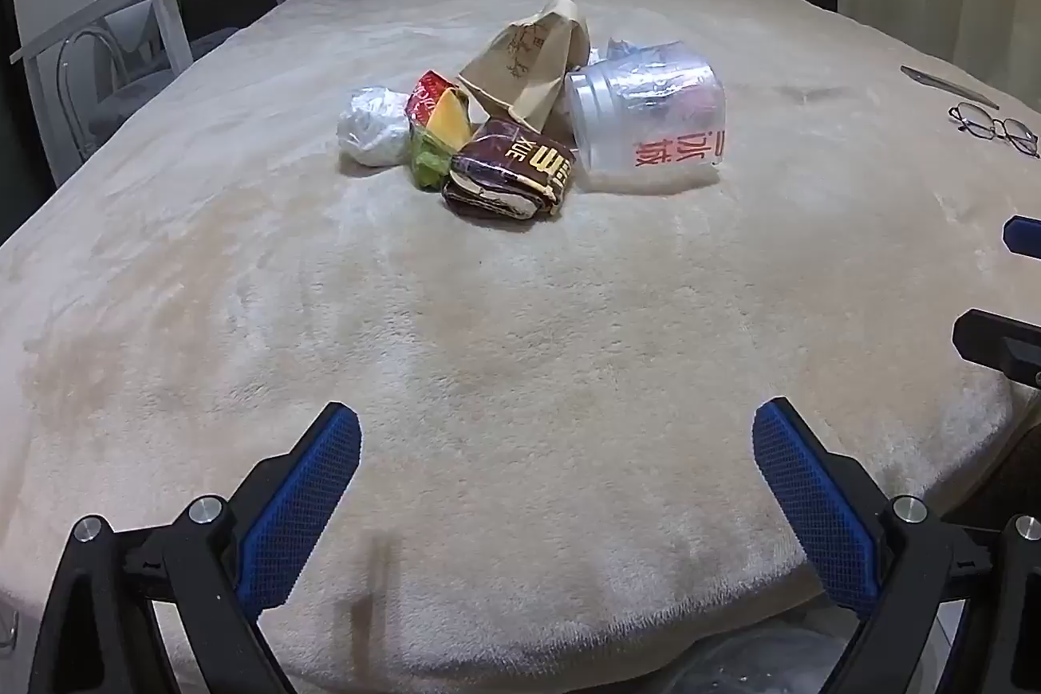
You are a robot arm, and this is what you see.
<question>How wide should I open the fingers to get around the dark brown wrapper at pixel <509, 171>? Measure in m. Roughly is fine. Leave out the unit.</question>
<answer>0.06</answer>
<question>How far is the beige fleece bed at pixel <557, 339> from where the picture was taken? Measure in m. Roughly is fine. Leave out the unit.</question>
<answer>0.19</answer>
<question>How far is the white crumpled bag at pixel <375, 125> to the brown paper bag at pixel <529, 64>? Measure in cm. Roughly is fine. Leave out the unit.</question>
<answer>10</answer>
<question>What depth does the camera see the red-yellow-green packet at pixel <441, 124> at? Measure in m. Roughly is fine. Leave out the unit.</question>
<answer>0.25</answer>
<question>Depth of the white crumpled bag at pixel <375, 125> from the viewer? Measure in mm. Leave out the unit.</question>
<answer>264</answer>
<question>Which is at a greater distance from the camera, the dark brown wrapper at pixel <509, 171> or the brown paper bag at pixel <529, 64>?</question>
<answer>brown paper bag</answer>
